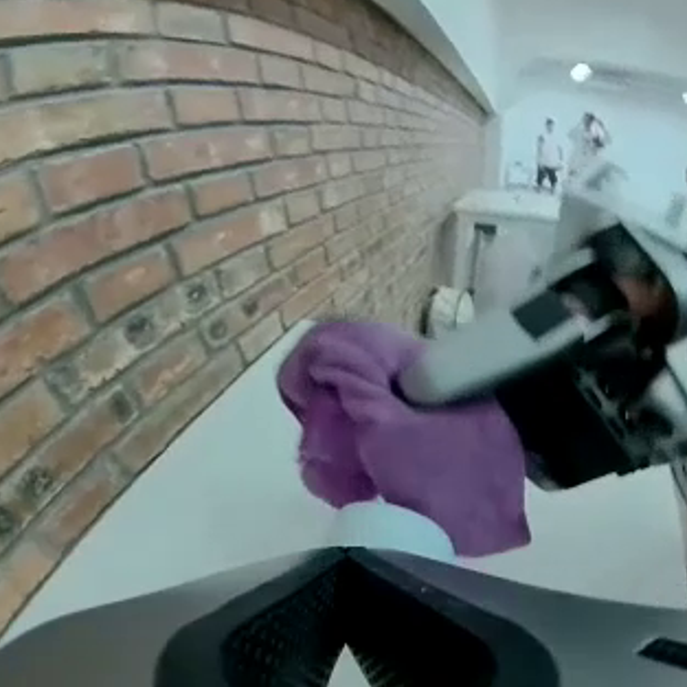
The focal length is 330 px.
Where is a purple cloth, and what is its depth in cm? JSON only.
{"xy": [453, 464], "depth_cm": 12.9}
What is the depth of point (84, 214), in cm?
25.6
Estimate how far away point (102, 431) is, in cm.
32.5
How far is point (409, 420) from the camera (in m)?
0.131
